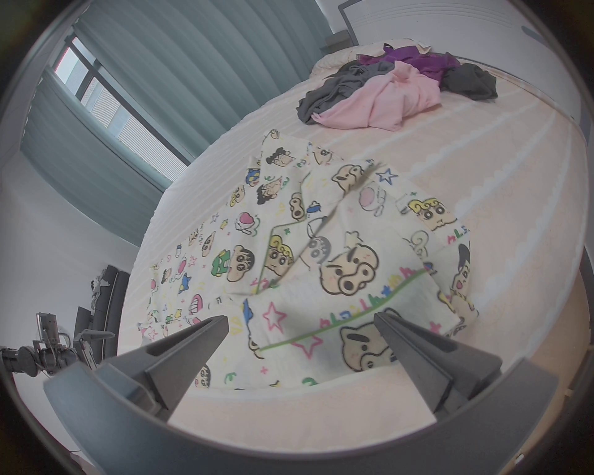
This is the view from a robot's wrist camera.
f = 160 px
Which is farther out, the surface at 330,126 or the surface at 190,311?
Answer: the surface at 330,126
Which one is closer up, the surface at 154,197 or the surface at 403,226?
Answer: the surface at 403,226
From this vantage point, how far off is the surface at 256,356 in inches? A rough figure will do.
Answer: ~5 inches
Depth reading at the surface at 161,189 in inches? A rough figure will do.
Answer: ~56 inches
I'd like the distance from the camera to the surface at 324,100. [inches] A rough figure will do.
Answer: ~11 inches
